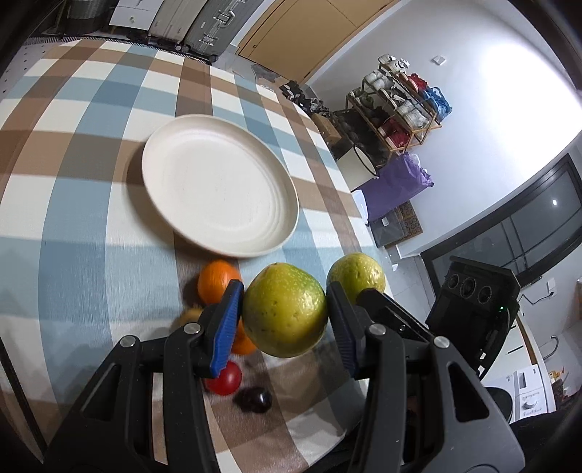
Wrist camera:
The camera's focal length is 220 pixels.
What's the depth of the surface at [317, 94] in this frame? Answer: 268.3 centimetres
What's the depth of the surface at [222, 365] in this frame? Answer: 6.9 centimetres
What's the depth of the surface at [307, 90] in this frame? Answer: 269.3 centimetres
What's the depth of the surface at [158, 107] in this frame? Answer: 28.1 centimetres
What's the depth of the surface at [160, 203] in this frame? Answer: 21.6 centimetres
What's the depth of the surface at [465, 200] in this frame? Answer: 131.8 centimetres
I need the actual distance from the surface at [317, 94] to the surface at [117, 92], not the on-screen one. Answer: 302.2 centimetres
